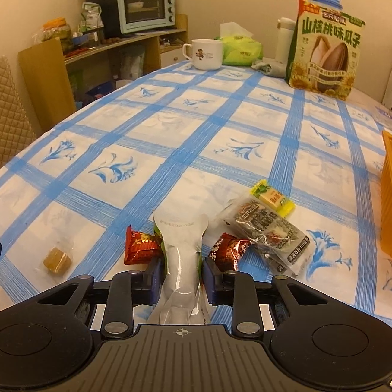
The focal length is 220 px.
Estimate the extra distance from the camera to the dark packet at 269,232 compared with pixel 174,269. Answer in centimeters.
My estimate is 4.9cm.

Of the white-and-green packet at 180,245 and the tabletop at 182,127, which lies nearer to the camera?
The white-and-green packet is nearer the lens.

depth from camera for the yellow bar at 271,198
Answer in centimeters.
Looks like 21.4cm.

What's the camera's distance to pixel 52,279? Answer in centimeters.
I'd estimate 15.9cm.

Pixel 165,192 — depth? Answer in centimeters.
23.2cm, roughly.

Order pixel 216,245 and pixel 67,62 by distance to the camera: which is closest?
Pixel 216,245.

